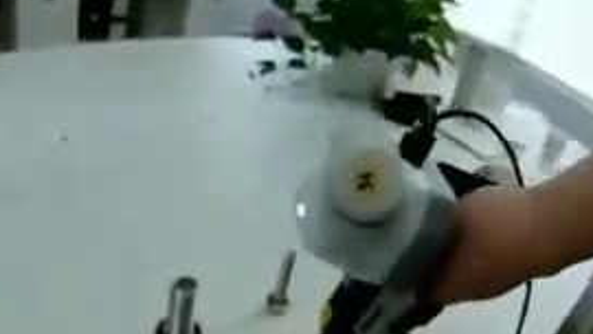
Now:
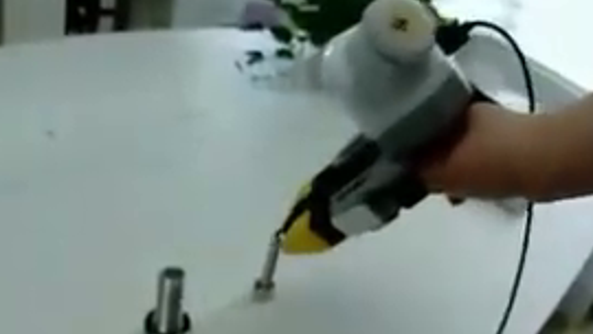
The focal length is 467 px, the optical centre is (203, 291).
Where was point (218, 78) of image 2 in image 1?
[230, 87]
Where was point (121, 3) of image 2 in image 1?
[134, 10]
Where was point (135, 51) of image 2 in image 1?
[147, 59]
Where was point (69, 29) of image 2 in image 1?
[81, 35]
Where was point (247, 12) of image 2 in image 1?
[259, 21]
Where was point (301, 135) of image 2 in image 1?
[313, 145]
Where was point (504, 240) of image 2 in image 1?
hidden
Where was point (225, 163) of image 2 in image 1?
[236, 173]
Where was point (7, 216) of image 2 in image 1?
[19, 221]
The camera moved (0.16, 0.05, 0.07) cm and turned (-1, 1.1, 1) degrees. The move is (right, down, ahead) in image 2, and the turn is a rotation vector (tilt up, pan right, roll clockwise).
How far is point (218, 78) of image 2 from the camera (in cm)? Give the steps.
In image 1: (230, 87)
Lens distortion: too large to triangulate
Depth: about 87.5 cm
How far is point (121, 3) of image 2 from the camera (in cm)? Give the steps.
In image 1: (134, 10)
Lens distortion: too large to triangulate
Depth: about 331.8 cm
